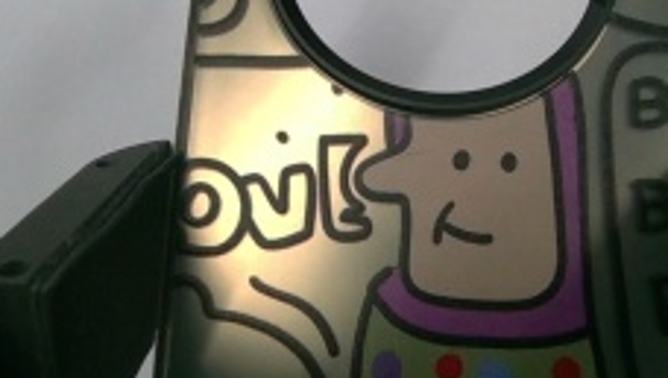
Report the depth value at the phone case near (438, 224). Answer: 8.4 centimeters
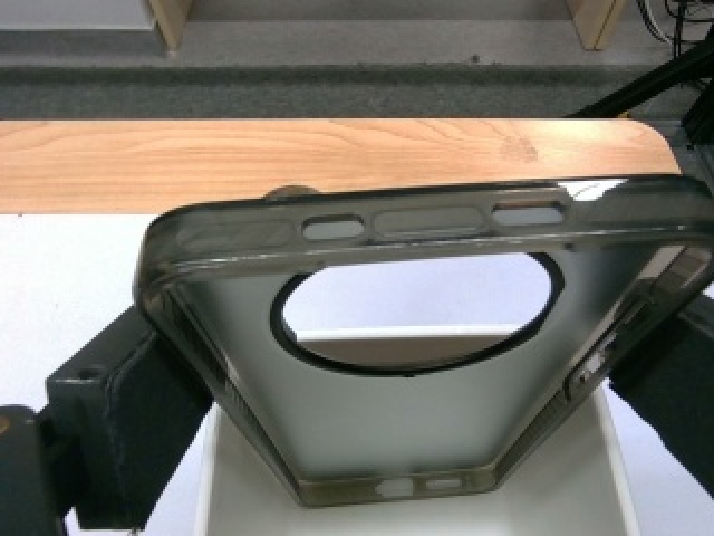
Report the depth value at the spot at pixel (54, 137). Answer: 33.7 centimeters
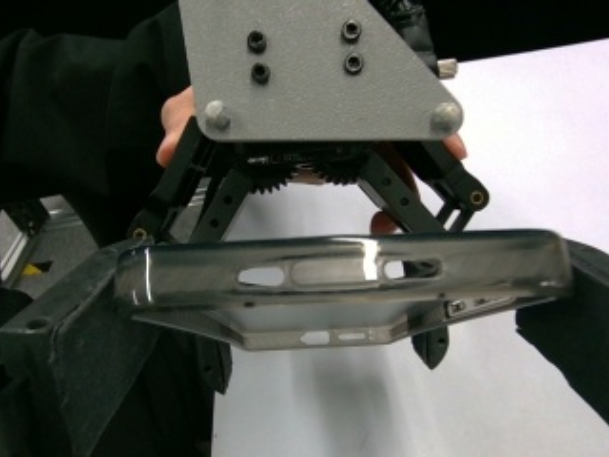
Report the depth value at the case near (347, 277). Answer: 6.2 centimeters
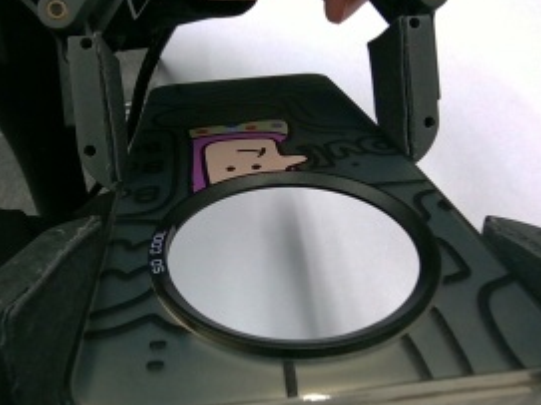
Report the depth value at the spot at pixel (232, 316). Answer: 7.2 centimeters
